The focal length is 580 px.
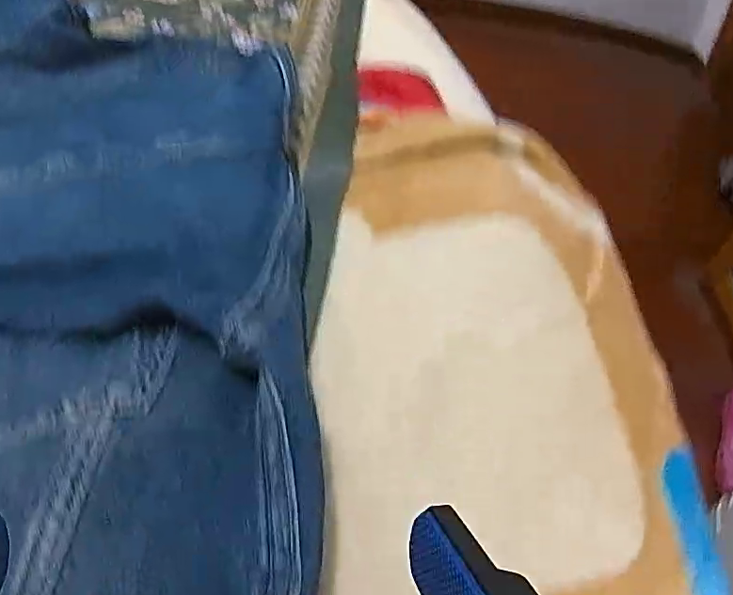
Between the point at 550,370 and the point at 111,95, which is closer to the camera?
the point at 550,370

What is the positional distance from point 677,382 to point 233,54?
93.7 centimetres

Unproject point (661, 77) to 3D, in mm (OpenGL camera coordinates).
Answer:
(1025, 732, -1666)

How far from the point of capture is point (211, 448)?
0.630ft

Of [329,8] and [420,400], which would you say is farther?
[329,8]

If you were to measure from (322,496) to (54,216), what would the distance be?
7.15 inches

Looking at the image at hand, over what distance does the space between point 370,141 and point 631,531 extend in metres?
0.253

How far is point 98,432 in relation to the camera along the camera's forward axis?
182mm

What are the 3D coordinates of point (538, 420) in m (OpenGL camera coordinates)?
(0.076, -0.050, -0.241)

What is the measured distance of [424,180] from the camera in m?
0.326

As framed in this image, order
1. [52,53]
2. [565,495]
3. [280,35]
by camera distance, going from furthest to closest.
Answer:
1. [280,35]
2. [52,53]
3. [565,495]

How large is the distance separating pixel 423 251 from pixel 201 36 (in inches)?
9.15

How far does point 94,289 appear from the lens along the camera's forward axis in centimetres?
22.4

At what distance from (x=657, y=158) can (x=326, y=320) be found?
4.638 feet

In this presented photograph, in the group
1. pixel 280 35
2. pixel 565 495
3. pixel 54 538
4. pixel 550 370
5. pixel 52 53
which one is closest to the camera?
pixel 54 538

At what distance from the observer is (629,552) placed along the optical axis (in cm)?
21.2

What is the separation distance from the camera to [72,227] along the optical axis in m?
0.241

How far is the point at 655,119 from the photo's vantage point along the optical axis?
1.480 metres

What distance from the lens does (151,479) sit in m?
0.176

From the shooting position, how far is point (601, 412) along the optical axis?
0.252m

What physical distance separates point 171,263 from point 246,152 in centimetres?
8.2

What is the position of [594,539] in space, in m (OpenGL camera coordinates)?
(0.099, -0.093, -0.212)
